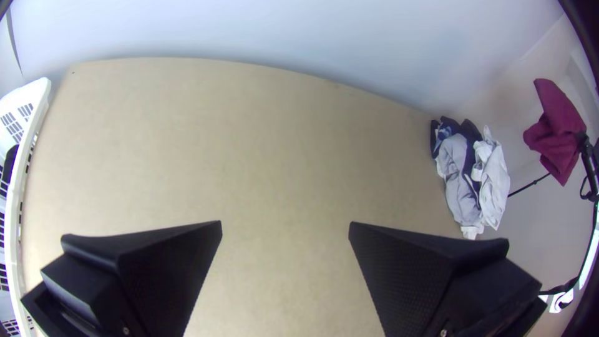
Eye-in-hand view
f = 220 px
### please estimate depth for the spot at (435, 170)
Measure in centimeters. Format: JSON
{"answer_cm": 52.7}

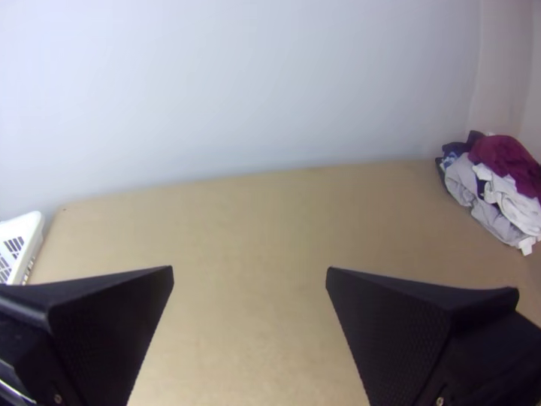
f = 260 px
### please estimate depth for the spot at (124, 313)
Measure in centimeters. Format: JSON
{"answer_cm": 6.3}

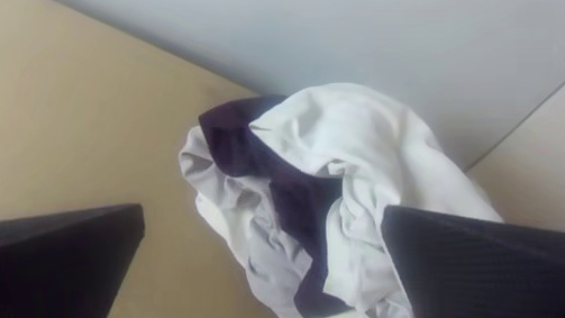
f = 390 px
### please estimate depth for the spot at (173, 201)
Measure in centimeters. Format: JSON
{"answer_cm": 44.8}

